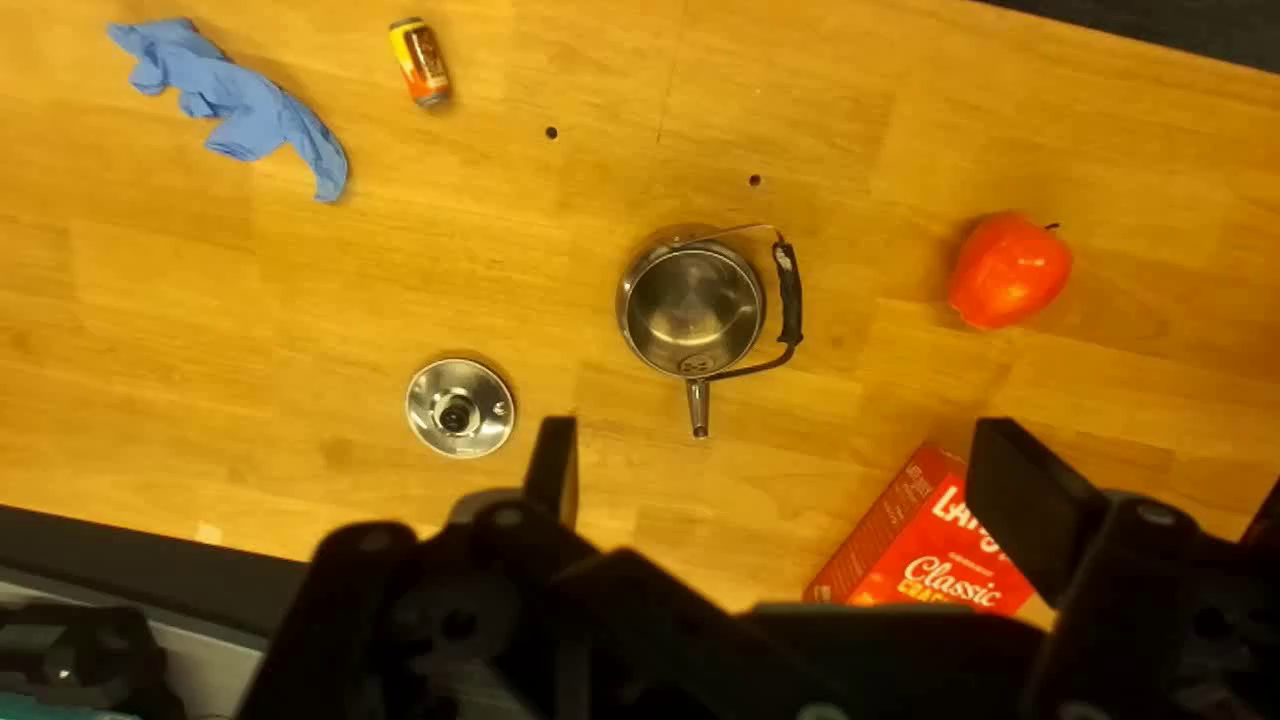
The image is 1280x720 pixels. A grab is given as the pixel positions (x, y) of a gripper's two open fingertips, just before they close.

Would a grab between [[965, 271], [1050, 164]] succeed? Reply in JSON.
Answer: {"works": false, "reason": "finger_hits_object"}

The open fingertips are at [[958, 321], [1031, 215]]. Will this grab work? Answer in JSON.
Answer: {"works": true}

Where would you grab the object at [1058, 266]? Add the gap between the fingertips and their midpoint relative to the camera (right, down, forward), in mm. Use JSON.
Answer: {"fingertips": [[963, 324], [1043, 222]], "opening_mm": 90, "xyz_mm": [268, -66, 546]}

